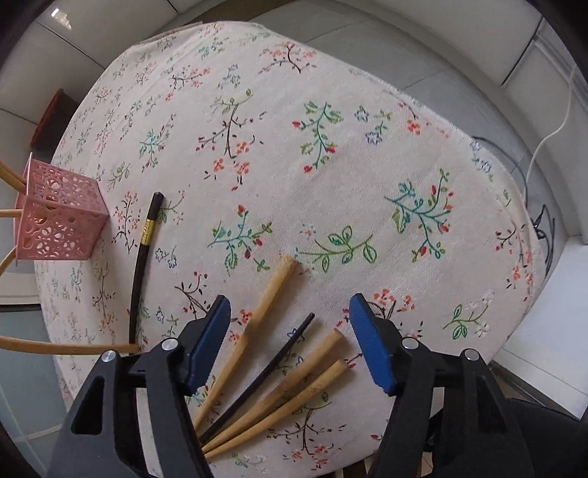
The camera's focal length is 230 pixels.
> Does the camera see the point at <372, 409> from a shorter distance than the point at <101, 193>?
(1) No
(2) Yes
(2) Yes
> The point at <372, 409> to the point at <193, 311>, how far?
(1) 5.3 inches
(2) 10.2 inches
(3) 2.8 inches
(1) 5.3 inches
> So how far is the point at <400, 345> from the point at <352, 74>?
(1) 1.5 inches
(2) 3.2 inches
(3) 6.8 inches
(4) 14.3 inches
(3) 6.8 inches
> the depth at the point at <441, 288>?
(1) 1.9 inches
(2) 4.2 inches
(2) 4.2 inches
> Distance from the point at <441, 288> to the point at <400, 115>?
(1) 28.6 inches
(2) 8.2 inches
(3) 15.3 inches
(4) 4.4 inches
(4) 4.4 inches
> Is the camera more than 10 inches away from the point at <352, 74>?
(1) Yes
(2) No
(2) No
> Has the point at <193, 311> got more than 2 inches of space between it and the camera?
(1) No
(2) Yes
(2) Yes
